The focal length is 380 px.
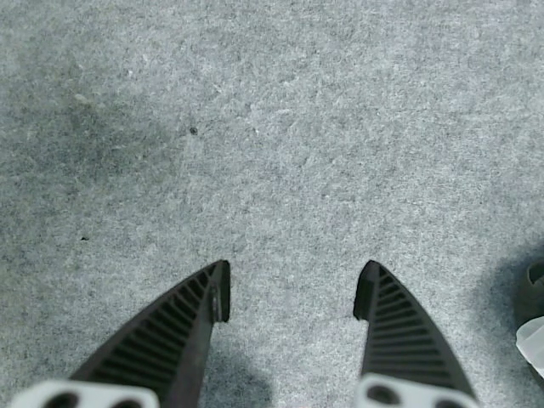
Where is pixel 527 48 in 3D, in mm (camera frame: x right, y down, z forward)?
(186, -108, 275)

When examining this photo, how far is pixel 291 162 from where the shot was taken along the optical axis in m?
0.28

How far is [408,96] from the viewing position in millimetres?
275

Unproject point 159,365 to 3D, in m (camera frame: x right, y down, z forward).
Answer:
(-0.023, 0.036, 0.085)

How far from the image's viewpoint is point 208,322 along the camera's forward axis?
11.3cm

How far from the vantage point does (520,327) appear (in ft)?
0.85

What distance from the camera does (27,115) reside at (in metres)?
0.28

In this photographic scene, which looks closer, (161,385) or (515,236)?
(161,385)

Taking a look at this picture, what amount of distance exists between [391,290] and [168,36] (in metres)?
0.25

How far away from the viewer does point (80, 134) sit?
0.914 feet

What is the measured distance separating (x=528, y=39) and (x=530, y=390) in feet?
0.81

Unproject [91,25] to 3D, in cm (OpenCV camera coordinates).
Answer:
(-12.7, -12.6, 28.1)

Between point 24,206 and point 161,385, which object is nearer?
point 161,385

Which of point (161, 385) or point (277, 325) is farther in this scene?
point (277, 325)

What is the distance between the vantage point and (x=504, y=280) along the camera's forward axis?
270 millimetres

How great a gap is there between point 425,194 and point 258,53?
15.5 cm

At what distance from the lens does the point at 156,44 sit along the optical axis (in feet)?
0.92

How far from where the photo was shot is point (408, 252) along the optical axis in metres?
0.27

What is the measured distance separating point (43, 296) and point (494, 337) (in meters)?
0.32

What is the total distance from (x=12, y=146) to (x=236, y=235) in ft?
0.57

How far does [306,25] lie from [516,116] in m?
0.16
